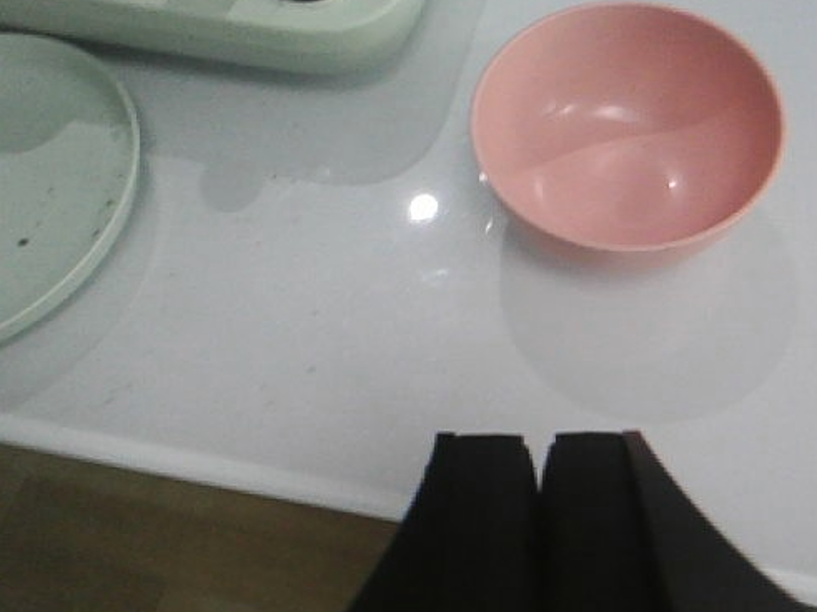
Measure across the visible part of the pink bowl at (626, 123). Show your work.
Physical size: about 13.5 cm
Edge pixels: (471, 126), (782, 126)
Size in the image = 782 - 471 = 311 px
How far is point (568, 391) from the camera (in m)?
0.36
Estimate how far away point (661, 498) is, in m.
0.09
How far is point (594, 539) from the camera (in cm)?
8.9
